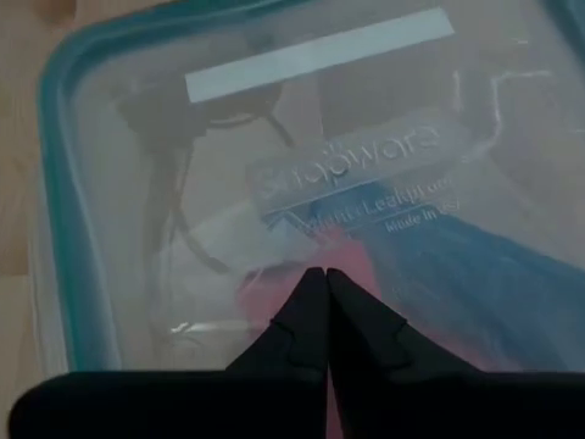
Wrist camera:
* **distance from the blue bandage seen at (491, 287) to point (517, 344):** 2 cm
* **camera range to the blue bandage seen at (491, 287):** 15 cm
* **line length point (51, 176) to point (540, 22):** 23 cm
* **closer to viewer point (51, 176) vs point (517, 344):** Point (517, 344)
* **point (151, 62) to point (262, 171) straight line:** 7 cm
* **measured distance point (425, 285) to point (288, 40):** 13 cm
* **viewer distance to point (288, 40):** 18 cm
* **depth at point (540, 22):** 18 cm
